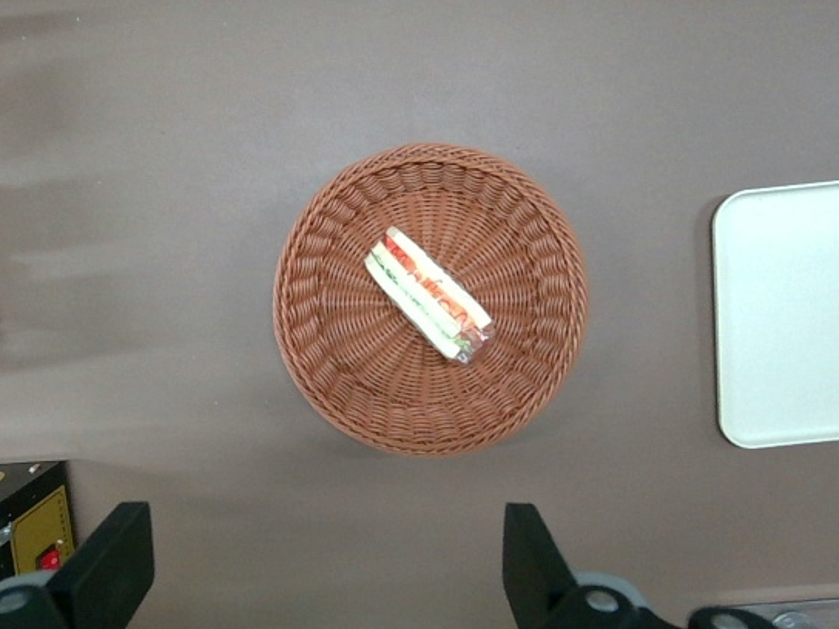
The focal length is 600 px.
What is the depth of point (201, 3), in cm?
57.9
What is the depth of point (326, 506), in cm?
63.6
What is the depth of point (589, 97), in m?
0.58
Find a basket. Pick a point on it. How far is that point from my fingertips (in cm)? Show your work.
Where the fingertips would meet: at (333, 512), depth ≈ 16.3 cm
Basket: at (468, 205), depth ≈ 58.8 cm
Ahead = object depth - fingertip depth = 58.8 - 16.3 = 42.5 cm
Right of the fingertips ≈ 10.1 cm
Down from the fingertips ≈ -16.6 cm
Total distance = sqrt(ahead^2 + right^2 + down^2) = sqrt(42.5^2 + 10.1^2 + (-16.6)^2) = 46.7 cm
